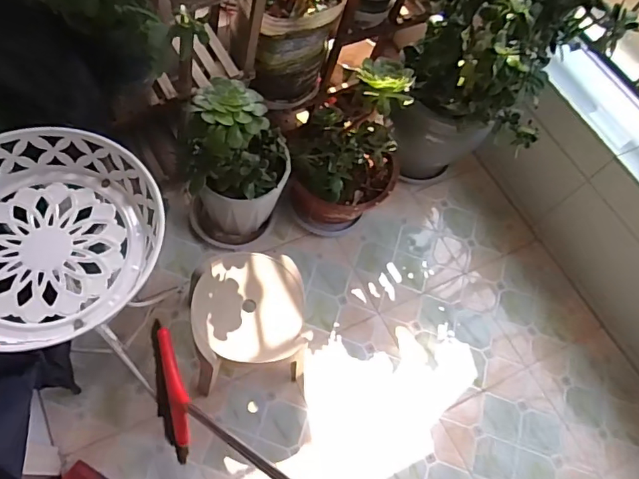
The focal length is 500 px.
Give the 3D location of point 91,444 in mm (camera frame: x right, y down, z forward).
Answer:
(-550, 494, 1144)

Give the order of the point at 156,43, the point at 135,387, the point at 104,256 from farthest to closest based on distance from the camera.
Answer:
the point at 135,387 > the point at 156,43 > the point at 104,256

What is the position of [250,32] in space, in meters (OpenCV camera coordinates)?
(-0.160, -0.470, 1.116)

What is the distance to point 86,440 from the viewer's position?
1.146 m

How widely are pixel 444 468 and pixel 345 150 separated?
32.36 inches

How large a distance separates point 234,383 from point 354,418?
0.318 m

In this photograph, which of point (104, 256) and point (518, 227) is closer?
point (104, 256)

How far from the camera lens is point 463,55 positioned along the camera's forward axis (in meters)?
1.202

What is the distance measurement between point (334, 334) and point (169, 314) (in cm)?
45.4

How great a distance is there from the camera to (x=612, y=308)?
1472 millimetres

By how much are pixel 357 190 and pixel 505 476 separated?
31.48 inches

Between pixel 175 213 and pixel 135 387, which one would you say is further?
pixel 175 213

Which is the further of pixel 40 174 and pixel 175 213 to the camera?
pixel 175 213

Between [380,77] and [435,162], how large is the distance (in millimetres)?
578

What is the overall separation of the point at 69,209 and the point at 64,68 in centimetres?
43.4

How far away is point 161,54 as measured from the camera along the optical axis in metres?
0.819

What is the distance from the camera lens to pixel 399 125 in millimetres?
1460

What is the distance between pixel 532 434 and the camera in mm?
1351

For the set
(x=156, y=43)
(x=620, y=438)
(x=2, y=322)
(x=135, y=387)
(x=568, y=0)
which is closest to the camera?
(x=2, y=322)

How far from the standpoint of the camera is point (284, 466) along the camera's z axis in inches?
47.64

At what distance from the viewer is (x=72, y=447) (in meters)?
1.130

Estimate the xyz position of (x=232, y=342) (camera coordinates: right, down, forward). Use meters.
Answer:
(-0.188, 0.219, 1.045)

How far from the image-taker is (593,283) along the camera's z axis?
4.932ft
